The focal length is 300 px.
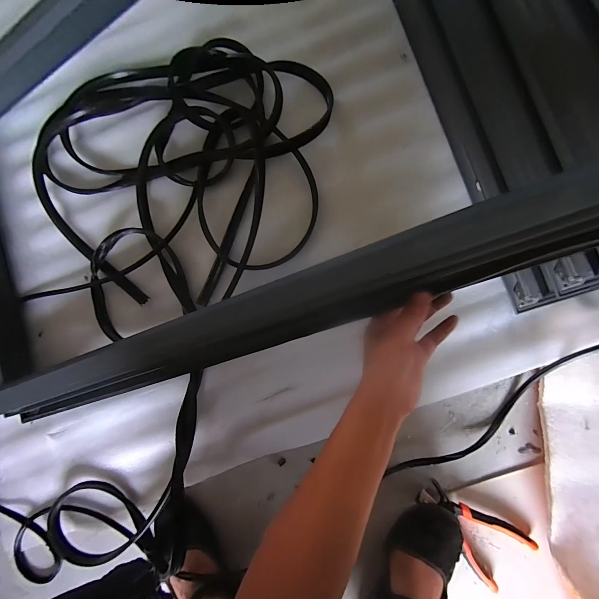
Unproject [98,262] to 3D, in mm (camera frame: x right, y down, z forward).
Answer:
(-342, -63, 520)

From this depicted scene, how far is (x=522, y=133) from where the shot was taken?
1.289ft

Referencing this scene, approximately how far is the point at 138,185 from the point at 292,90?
0.997 feet

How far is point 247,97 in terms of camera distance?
0.533 metres

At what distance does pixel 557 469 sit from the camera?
0.429 metres

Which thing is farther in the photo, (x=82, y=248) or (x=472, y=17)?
(x=82, y=248)

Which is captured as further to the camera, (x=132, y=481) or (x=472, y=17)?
(x=132, y=481)

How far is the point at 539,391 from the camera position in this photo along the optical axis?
460 mm

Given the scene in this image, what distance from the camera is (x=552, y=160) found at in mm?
364

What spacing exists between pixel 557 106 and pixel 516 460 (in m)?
0.481

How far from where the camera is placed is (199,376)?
1.639ft

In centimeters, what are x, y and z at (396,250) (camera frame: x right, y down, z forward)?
(9.4, -4.8, 29.6)

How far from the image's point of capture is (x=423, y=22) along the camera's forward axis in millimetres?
487

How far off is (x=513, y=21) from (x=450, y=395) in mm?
497

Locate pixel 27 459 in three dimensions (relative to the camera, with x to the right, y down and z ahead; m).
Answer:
(-0.482, 0.282, 0.540)

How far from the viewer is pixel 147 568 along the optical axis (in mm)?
316

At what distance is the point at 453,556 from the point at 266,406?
1.101 ft

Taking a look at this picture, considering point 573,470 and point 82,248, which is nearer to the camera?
point 573,470

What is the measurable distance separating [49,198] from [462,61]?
2.318 feet

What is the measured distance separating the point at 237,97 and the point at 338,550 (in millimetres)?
644

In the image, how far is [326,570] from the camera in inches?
10.28
